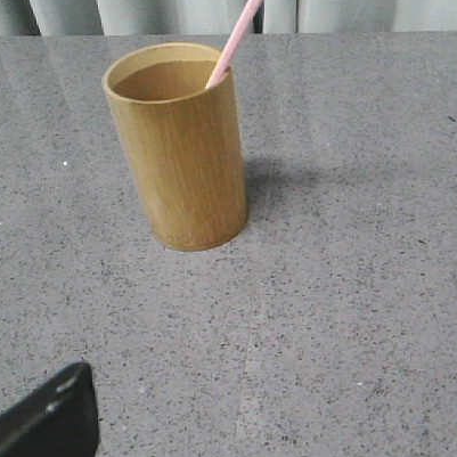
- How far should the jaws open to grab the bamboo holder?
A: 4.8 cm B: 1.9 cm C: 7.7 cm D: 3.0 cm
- C
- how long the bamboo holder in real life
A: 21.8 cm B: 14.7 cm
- B
